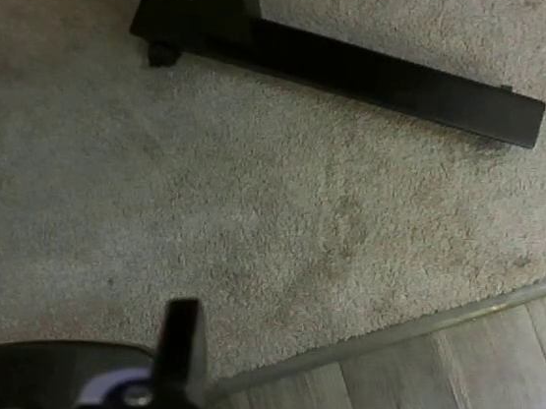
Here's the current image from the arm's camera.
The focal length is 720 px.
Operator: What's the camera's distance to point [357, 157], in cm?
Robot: Around 123.5 centimeters
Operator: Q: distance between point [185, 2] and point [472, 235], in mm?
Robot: Around 621 millimeters
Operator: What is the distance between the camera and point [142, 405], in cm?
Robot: Around 11.0 centimeters
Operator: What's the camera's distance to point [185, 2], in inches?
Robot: Around 49.4 inches
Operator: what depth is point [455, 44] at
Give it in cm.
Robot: Around 126.9 centimeters
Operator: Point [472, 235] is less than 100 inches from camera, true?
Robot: Yes
